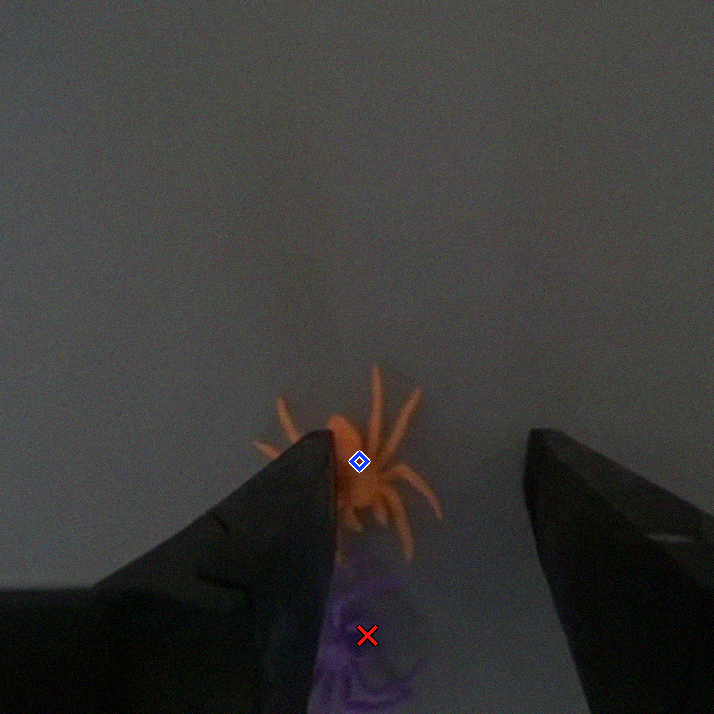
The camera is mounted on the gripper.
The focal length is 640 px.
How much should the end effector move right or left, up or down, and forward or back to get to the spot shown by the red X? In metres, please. 0.012 m left, then 0.028 m down, then 0.010 m back.
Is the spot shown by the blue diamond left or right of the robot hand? Left.
